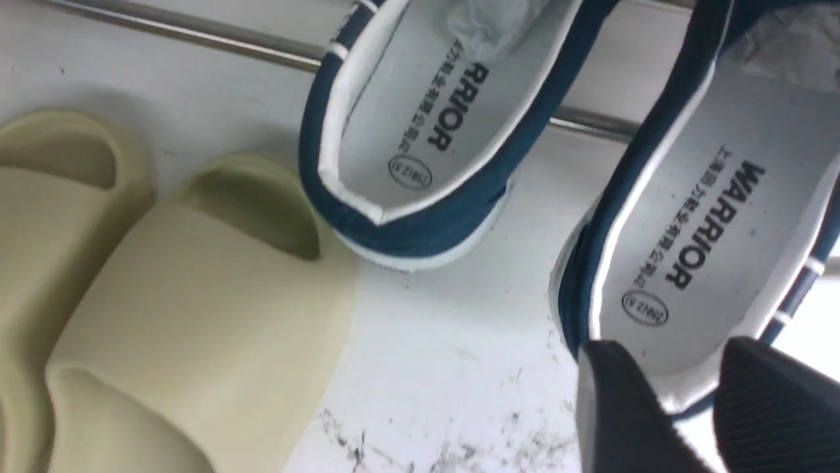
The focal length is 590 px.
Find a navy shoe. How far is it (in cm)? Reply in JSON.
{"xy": [427, 120], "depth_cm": 21.8}
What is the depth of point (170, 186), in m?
0.325
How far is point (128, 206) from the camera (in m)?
0.299
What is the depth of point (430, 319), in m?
0.308
